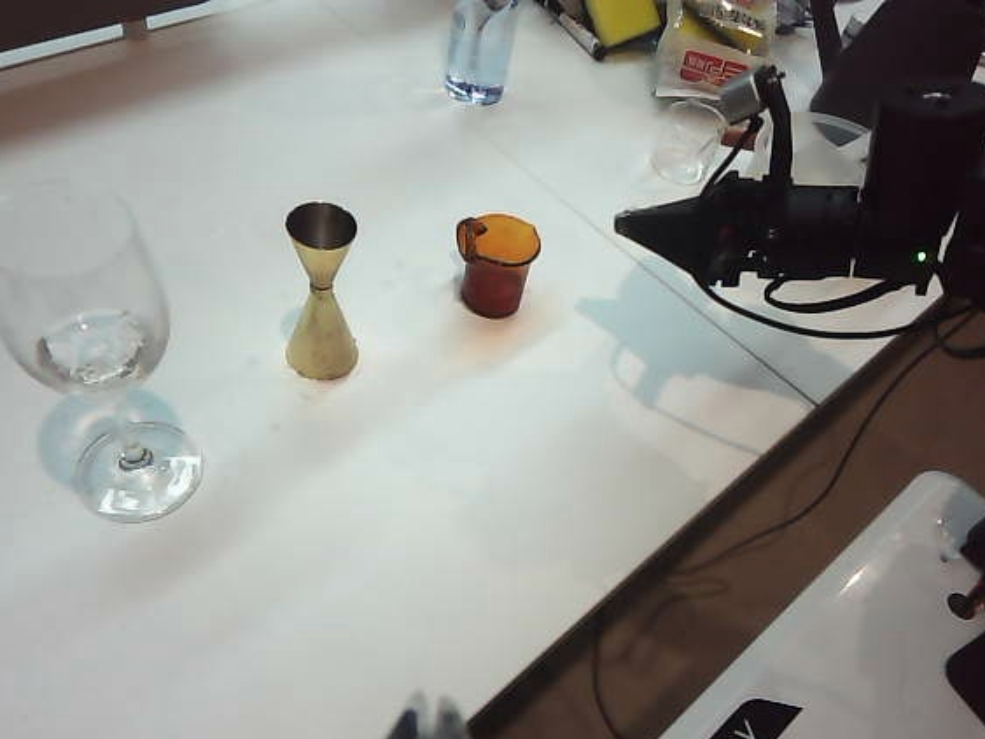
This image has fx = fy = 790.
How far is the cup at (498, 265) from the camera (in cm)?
62.1
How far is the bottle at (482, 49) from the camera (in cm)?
76.4
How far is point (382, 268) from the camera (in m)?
0.660
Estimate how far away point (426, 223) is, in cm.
70.0
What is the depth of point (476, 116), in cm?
80.6
